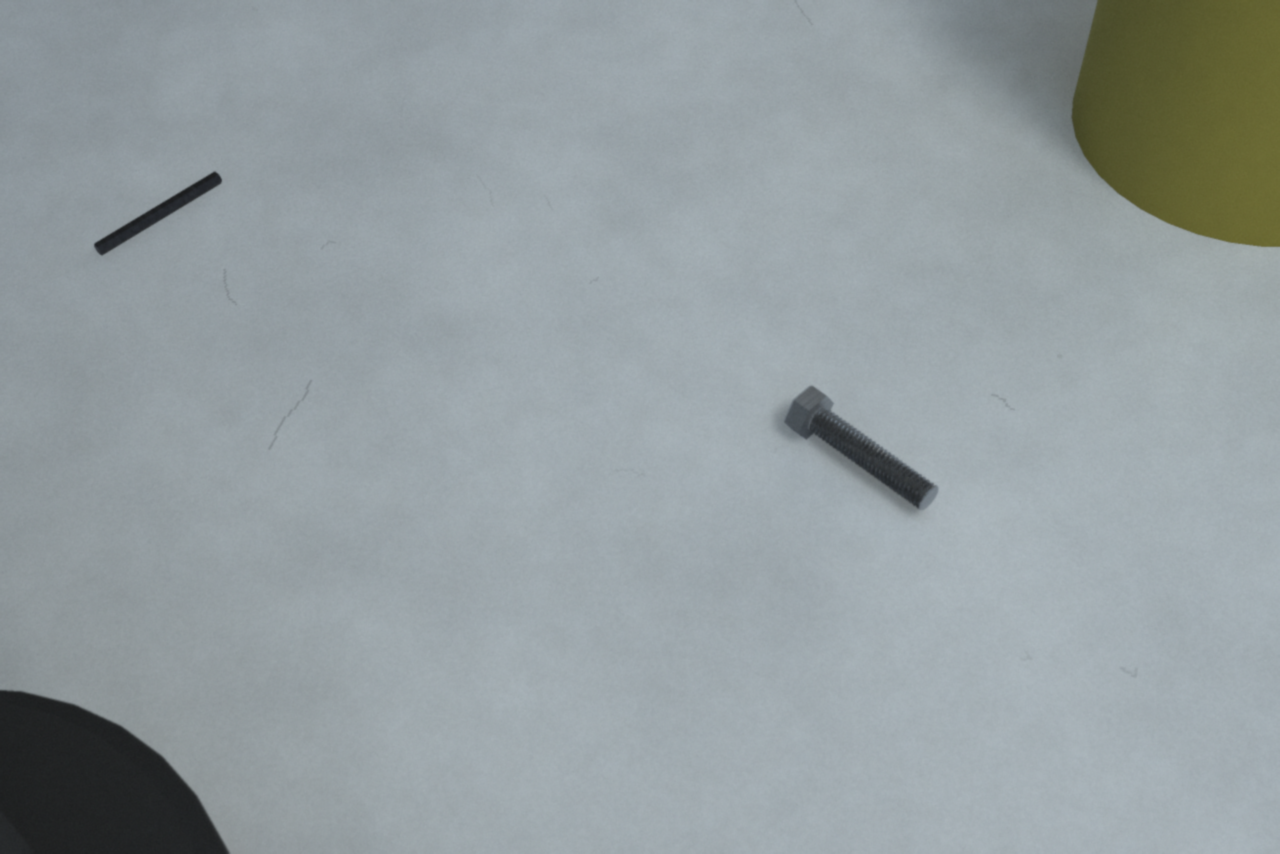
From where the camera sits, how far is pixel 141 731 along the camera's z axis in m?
0.275

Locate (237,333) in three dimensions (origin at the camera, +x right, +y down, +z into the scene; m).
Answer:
(-0.088, -0.020, 0.335)

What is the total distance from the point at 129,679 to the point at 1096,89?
0.800 feet

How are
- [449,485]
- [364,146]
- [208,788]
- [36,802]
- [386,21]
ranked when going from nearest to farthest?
1. [36,802]
2. [208,788]
3. [449,485]
4. [364,146]
5. [386,21]

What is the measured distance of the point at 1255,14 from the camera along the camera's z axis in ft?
0.992

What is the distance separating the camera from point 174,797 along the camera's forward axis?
0.754 ft

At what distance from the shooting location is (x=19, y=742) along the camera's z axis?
23.5 cm

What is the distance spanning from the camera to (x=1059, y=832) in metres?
0.259

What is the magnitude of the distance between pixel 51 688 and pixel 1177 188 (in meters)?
0.256

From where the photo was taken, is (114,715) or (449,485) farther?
(449,485)

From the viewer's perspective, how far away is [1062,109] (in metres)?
0.374

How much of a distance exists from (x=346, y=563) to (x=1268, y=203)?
0.211 m

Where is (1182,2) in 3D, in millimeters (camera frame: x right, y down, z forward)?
(111, -86, 313)

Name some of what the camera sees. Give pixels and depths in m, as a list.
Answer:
- bolt (857,447): 0.303 m

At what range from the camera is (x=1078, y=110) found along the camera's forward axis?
36.5 centimetres

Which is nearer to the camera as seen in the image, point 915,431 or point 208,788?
point 208,788

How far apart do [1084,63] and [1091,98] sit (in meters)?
0.011

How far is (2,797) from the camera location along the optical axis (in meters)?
0.229
